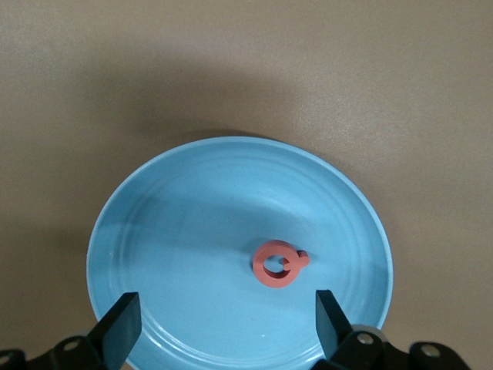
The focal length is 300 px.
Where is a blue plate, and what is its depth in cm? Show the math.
Pixel: (193, 230)
Edges: (87, 253), (390, 253)
Span in the image = 390 − 87 = 303 px
Real span ≈ 18.8 cm
Distance from the camera = focal length × real span / span in the image = 300 × 18.8 / 303 = 18.6 cm
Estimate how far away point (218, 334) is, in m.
0.223
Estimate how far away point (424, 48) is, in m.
0.177
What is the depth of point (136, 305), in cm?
14.5
